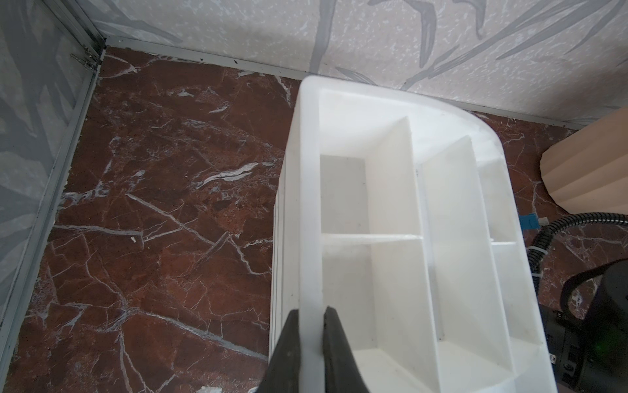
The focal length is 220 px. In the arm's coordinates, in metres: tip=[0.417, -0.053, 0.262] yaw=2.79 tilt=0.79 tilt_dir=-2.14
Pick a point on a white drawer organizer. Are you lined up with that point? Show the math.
White drawer organizer: at (397, 240)
Spot straight below the gripper: (312, 320)
Offset right in the picture ≈ 0.058 m
Offset up in the picture ≈ 0.034 m
Picture right, in the arm's axes = (cos(yaw), sin(yaw)) = (cos(2.79), sin(2.79)) = (-0.939, 0.344)
Picture up, in the arm's axes = (-sin(yaw), cos(yaw)) = (-0.344, -0.939)
Move = offset right × picture right + offset up × picture up = 0.058 × (-0.939, 0.344) + 0.034 × (-0.344, -0.939) = (-0.066, -0.012) m
New position = tip + move = (0.417, -0.053) + (-0.066, -0.012) = (0.351, -0.065) m
Distance to move = √((-0.066)² + (-0.012)²) = 0.067 m
Lined up (within 0.02 m)? 0.067 ≥ 0.02, so no
